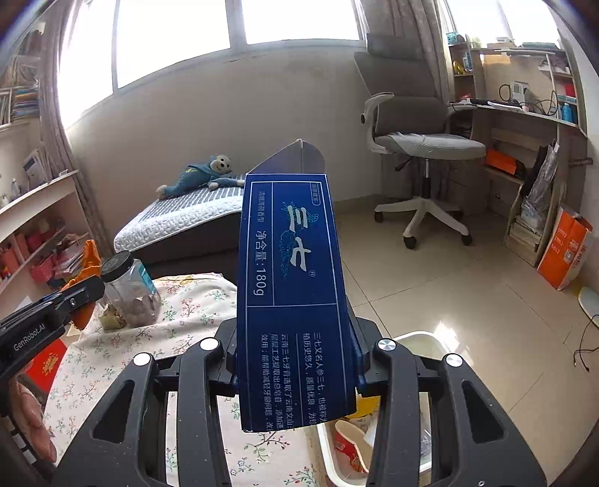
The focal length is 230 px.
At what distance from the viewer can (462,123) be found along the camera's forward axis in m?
0.984

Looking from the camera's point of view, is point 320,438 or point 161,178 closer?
point 320,438

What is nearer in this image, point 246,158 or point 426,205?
point 426,205

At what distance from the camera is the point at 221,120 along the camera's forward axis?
1041 mm

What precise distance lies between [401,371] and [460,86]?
73.27 inches

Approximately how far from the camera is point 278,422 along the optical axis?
6.8 cm

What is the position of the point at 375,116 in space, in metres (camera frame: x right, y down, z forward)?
(0.380, -0.642, 0.988)

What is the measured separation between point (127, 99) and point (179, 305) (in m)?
1.249

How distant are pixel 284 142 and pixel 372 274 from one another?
0.823 meters

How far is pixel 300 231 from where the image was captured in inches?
4.04

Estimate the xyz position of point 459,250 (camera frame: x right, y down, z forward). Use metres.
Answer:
(0.746, 0.028, 0.897)

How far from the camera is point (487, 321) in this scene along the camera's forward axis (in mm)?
546

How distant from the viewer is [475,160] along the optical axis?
3.290 ft

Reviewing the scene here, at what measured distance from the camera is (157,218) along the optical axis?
0.675 metres

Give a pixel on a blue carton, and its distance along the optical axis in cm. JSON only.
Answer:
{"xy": [292, 300], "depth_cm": 9.0}

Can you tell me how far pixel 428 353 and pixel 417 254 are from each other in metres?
0.705

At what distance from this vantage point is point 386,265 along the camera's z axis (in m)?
0.914

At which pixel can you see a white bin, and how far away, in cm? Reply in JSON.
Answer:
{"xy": [423, 343], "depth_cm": 31.7}
